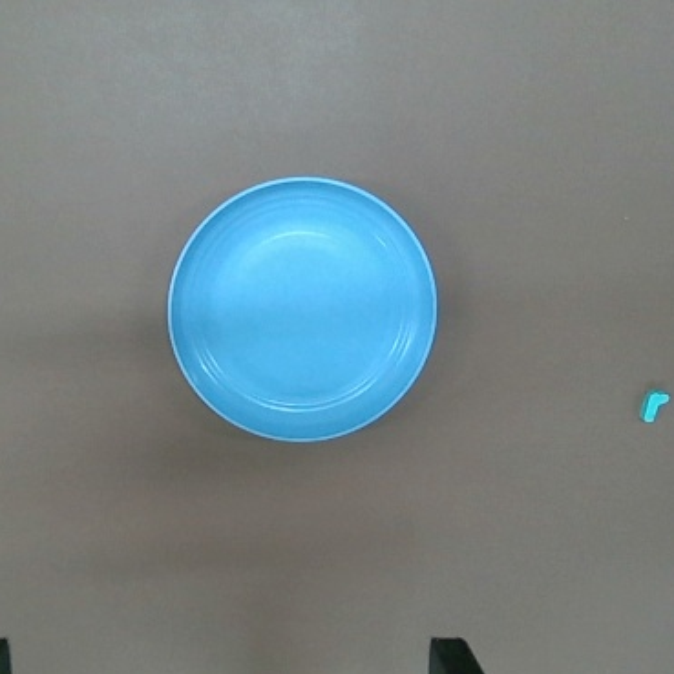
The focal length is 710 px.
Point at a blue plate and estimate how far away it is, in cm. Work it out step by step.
Pixel: (304, 285)
Edges: (168, 309), (435, 309)
Apparent span = 435 - 168 = 267 px
Real span ≈ 19.7 cm
Distance = focal length · real span / apparent span = 710 · 19.7 / 267 = 52.4 cm
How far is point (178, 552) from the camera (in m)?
0.605
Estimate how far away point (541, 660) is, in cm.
64.8
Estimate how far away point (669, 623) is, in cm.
63.9
